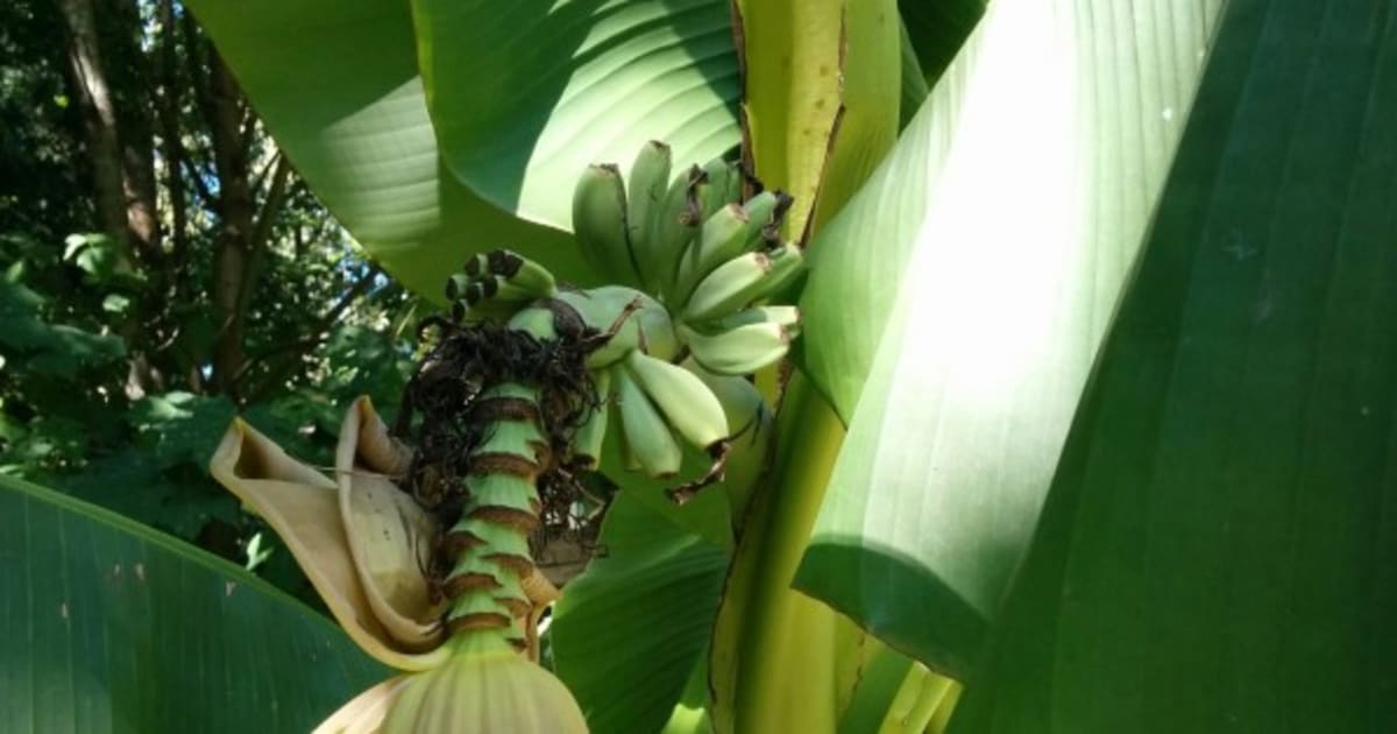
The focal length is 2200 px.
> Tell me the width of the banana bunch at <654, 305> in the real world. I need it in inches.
6.4 inches.
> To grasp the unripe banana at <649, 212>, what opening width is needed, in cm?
2.8 centimetres.
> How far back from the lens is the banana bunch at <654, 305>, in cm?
109.7 centimetres.
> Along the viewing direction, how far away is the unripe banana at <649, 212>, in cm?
121.0 centimetres.
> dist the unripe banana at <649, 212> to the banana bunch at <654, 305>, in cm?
12.4 centimetres.
